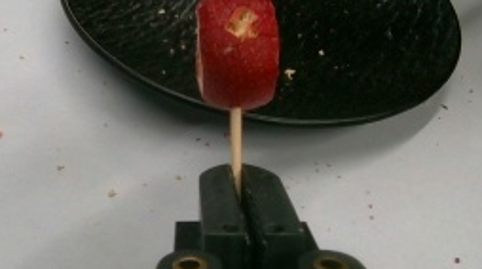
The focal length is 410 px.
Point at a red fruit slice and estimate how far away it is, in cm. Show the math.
Pixel: (236, 21)
Endpoints: (198, 49), (278, 49)
Apparent size = 278 - 198 = 80 px
Actual size ≈ 1.8 cm
Depth = focal length · actual size / apparent size = 410 · 1.8 / 80 = 9.2 cm
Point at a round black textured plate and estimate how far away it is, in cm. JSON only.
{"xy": [370, 36], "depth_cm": 21.6}
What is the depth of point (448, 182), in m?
0.179
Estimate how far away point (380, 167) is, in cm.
18.0
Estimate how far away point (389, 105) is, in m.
0.172
